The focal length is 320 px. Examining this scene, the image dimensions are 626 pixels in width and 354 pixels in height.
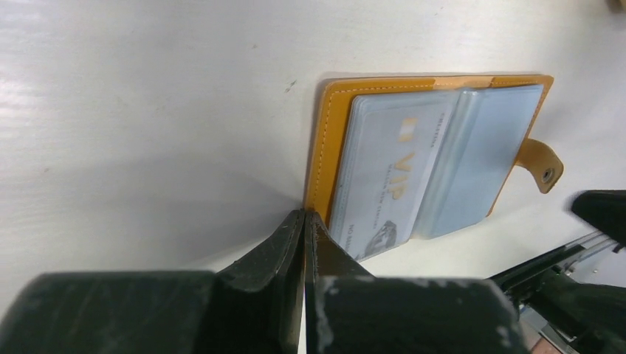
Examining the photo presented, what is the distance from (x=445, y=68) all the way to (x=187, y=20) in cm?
11.2

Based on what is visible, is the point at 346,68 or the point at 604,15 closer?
the point at 346,68

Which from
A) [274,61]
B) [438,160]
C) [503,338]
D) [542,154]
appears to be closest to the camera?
[503,338]

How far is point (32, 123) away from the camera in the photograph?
3.36 inches

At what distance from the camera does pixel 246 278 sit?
0.072 metres

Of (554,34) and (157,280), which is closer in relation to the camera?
(157,280)

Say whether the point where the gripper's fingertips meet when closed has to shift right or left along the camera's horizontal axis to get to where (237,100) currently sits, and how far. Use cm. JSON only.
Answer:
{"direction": "left", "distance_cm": 2.3}

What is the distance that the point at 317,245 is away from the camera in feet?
0.322

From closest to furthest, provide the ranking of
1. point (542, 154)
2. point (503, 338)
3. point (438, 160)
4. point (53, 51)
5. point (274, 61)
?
point (503, 338), point (53, 51), point (274, 61), point (438, 160), point (542, 154)

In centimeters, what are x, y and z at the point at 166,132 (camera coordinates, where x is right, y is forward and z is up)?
(-4.9, 10.3, 1.6)

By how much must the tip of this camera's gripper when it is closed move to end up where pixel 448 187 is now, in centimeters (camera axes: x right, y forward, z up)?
(8.0, 3.4, 1.3)

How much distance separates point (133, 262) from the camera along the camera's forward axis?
0.121 m

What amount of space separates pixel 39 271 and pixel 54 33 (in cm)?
7.8

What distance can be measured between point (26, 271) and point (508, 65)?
227mm

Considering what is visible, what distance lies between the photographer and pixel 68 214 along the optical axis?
0.333ft

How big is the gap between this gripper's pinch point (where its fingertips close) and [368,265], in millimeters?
72

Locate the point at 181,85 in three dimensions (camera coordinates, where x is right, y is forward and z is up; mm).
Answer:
(-42, 98, 29)

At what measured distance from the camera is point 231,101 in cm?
10.8

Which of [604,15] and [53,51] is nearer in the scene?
[53,51]

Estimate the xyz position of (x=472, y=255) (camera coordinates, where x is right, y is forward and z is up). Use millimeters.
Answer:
(136, 278, -65)

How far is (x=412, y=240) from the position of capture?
0.212 metres

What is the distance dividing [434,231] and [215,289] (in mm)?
187

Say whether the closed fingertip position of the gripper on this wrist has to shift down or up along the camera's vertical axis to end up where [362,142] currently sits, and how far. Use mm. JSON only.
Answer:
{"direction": "up", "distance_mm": 33}

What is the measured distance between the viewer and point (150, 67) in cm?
9.2

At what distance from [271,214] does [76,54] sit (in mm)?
88

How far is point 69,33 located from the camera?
0.079 metres

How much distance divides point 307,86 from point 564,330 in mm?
453
